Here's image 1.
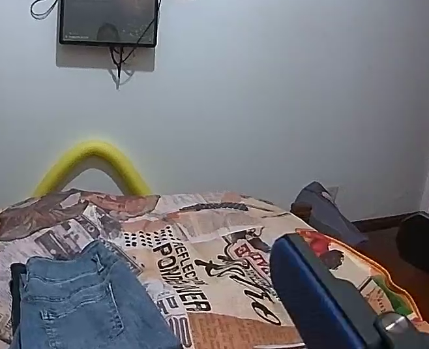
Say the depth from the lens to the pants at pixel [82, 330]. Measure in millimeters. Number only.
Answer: 511
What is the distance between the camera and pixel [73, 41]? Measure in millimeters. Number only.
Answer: 1469
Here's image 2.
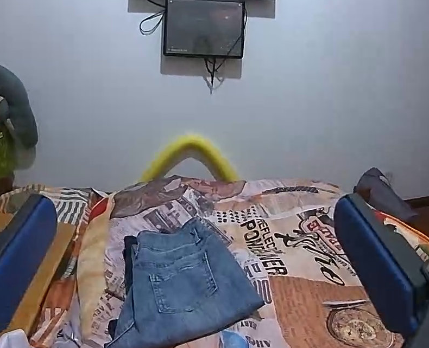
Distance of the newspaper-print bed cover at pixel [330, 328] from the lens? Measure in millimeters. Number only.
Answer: 510
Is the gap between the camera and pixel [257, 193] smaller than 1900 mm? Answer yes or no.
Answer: Yes
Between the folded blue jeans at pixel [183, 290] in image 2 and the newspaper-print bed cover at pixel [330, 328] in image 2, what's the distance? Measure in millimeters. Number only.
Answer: 263
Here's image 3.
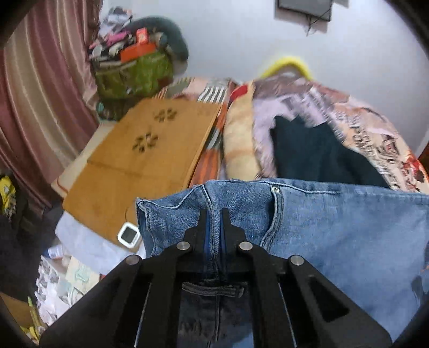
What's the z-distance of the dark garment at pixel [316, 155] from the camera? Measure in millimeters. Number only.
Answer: 313
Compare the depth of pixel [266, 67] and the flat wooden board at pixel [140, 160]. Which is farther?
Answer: pixel [266, 67]
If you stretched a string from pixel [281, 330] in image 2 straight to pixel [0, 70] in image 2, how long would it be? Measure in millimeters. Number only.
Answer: 1643
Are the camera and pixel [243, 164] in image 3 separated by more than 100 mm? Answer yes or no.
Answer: Yes
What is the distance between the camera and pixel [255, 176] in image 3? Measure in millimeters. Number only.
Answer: 311
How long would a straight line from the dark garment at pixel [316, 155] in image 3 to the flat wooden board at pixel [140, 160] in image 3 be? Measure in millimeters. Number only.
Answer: 418
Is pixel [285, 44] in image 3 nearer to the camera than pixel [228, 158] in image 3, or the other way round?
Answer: pixel [228, 158] in image 3
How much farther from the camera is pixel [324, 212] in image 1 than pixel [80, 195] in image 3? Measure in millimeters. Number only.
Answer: 1627
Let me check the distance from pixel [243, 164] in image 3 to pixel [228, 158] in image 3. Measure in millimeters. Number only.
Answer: 46
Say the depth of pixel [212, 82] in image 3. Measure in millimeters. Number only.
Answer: 722
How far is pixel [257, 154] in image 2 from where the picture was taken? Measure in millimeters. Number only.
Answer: 1857
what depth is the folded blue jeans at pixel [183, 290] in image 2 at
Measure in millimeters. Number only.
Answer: 562
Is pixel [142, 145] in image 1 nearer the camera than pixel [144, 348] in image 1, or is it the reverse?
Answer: pixel [144, 348] in image 1
